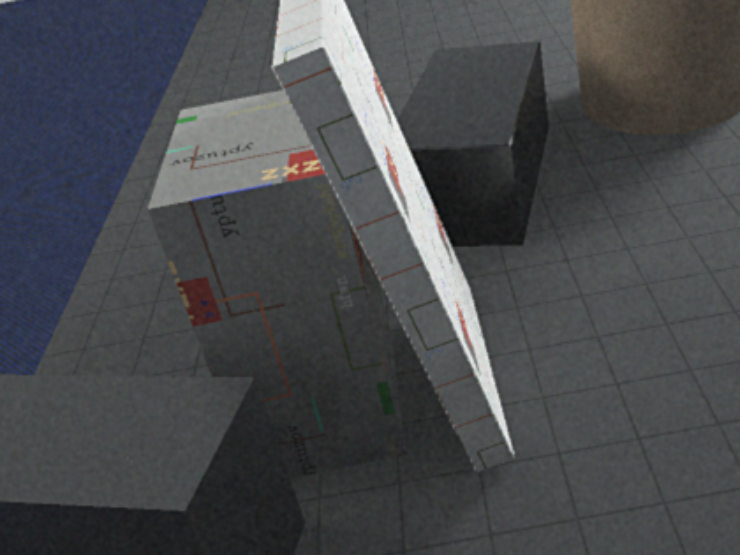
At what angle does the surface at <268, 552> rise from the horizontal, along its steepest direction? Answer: Roughly 90 deg
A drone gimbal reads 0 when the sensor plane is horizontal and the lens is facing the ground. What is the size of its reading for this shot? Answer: Roughly 56 deg
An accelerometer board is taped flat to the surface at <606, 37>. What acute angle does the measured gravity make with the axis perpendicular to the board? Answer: Roughly 89 deg
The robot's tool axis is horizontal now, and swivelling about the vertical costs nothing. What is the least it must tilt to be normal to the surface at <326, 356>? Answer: Roughly 0 deg
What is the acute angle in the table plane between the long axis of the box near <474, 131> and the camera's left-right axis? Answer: Roughly 74 deg
